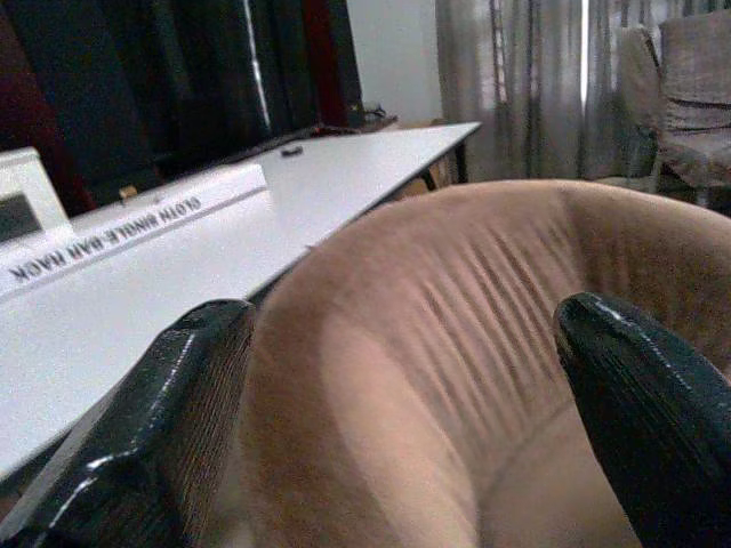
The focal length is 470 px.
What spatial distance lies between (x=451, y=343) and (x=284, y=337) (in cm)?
22.9

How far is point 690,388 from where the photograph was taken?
6.3 centimetres

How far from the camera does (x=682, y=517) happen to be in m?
0.064

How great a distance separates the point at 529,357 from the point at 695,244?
300mm

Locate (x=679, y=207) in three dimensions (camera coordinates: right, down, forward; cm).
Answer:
(49.1, -10.7, 73.3)

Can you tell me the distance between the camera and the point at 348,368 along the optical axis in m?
0.471

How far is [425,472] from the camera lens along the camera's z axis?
439mm

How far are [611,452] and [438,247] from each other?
0.586 m

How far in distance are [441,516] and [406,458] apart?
55 millimetres

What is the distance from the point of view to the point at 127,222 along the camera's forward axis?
32.65 inches

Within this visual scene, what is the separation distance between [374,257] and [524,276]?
0.819 ft

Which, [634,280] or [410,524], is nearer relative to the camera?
[410,524]

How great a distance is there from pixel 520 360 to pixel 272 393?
0.391 meters

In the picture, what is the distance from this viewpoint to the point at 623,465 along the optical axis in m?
0.076

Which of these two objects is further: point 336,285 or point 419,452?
point 336,285

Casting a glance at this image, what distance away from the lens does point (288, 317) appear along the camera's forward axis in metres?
0.514

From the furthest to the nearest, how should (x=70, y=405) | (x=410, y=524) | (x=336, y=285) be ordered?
(x=336, y=285)
(x=70, y=405)
(x=410, y=524)

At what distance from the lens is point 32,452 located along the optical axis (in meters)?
0.364

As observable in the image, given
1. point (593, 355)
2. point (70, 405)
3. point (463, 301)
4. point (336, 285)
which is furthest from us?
point (463, 301)

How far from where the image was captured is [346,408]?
1.395ft

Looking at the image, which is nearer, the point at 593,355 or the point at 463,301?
the point at 593,355

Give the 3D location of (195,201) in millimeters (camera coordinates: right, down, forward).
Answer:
(-336, -145, 924)

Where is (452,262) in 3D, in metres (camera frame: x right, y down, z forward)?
(0.120, -0.018, 0.659)
